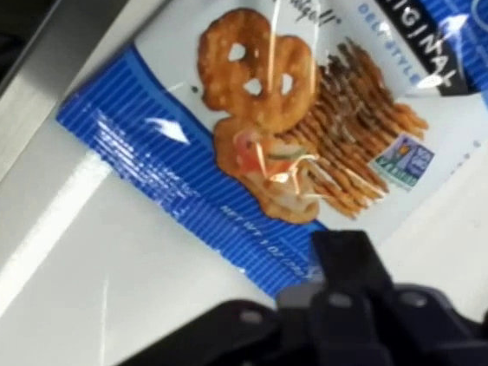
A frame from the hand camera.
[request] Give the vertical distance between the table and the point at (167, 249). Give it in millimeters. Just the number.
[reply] 0
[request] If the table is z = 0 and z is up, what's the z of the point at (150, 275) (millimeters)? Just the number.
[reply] 0
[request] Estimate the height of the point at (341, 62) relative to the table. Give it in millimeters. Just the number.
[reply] 20
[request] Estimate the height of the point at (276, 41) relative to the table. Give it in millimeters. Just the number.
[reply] 16
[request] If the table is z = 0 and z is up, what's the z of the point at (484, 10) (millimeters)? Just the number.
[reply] 32
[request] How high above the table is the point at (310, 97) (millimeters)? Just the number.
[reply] 20
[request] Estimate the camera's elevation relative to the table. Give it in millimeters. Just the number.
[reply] 223
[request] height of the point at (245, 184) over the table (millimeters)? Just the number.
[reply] 17
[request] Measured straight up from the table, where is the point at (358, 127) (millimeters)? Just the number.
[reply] 24
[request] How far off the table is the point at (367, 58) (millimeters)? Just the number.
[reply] 23
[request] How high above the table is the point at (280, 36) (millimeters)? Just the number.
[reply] 16
